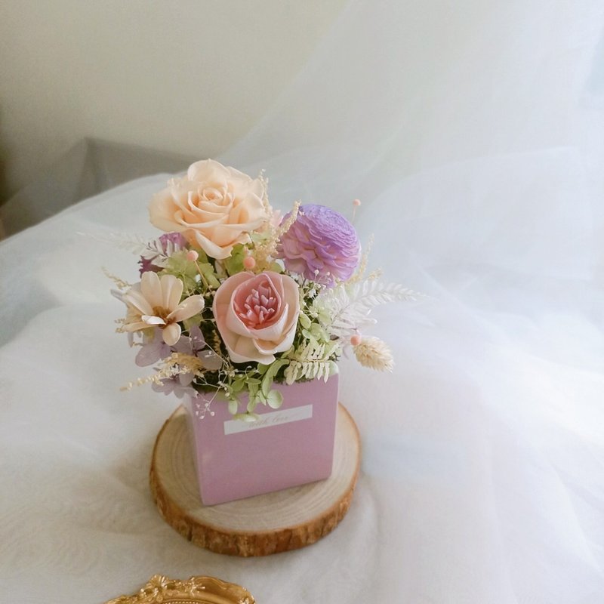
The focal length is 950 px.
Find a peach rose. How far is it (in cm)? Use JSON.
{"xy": [211, 208], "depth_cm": 42.3}
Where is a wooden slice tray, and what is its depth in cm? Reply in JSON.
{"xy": [257, 511], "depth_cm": 49.6}
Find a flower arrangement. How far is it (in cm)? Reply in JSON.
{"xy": [248, 293], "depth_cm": 41.9}
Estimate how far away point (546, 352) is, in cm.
60.4
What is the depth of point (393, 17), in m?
0.615
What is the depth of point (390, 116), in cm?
65.1
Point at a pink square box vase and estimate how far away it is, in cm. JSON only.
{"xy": [264, 443], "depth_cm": 48.3}
